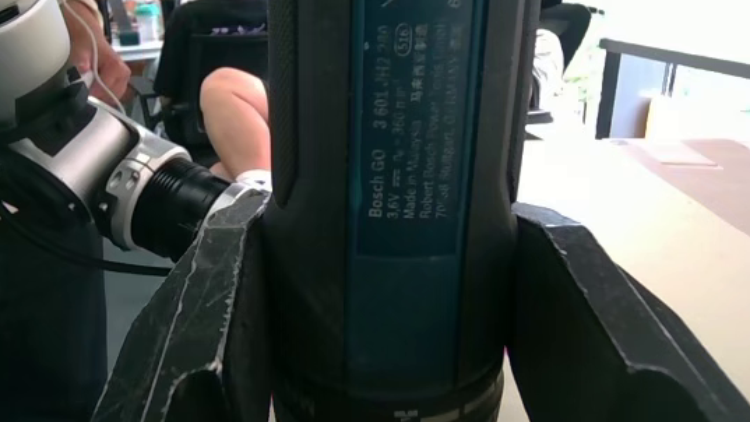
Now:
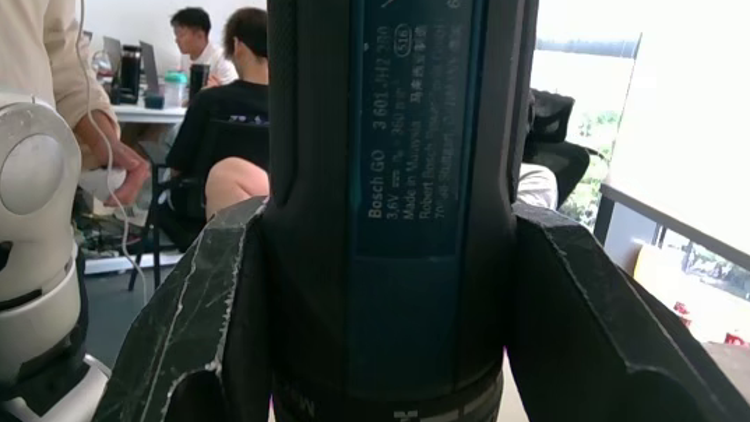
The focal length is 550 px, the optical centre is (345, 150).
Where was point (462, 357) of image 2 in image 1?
on the gripper
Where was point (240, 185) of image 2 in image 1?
[236, 94]
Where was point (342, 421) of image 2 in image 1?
on the gripper
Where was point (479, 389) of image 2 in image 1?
on the gripper
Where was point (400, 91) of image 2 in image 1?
moved
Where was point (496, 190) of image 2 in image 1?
on the gripper
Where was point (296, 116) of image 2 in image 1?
on the gripper
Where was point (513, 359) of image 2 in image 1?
on the gripper
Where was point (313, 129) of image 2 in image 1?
on the gripper
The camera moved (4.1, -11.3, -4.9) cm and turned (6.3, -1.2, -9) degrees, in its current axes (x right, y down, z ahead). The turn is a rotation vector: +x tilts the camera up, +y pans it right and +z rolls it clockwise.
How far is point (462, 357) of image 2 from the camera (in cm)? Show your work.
Same point in image 1: it moves with the camera, so can't triangulate
Depth by eye ≈ 7.7 cm
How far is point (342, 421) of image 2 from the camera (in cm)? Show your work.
Same point in image 1: it moves with the camera, so can't triangulate
Depth by eye ≈ 7.8 cm
